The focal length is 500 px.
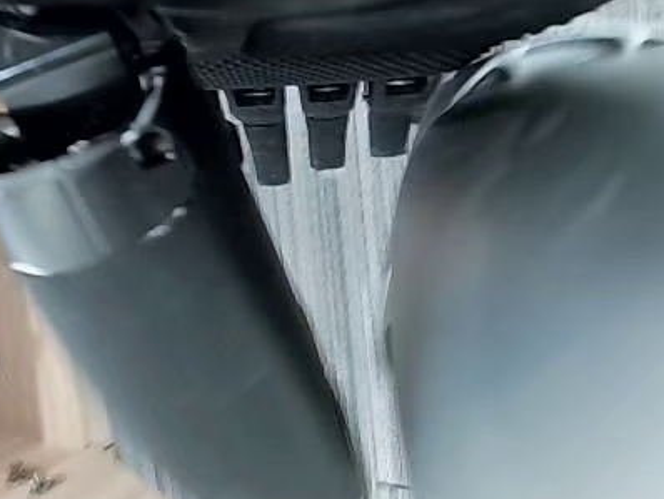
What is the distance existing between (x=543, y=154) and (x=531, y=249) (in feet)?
0.065

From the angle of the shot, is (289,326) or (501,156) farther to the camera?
(501,156)

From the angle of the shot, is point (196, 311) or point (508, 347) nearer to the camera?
point (196, 311)

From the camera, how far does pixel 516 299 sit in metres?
0.101

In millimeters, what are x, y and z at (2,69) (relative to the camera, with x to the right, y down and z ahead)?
(-40, -22, 55)

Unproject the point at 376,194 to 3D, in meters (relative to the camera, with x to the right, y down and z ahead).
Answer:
(0.051, -0.068, 0.624)

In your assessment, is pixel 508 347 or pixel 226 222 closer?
pixel 226 222

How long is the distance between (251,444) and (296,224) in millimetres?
595

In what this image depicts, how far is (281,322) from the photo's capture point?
0.226 feet

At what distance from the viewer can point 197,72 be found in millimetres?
67

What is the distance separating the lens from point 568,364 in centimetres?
9.4

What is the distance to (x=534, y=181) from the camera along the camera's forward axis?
0.345 ft

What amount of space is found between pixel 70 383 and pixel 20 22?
844mm

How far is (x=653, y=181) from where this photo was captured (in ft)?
0.310

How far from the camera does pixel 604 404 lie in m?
0.090

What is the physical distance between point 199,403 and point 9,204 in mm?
34

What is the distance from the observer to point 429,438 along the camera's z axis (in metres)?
0.110

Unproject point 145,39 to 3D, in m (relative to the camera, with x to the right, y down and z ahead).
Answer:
(-0.023, -0.026, 0.057)

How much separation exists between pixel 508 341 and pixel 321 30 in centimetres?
6.8

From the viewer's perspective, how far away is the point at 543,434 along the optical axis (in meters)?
0.095
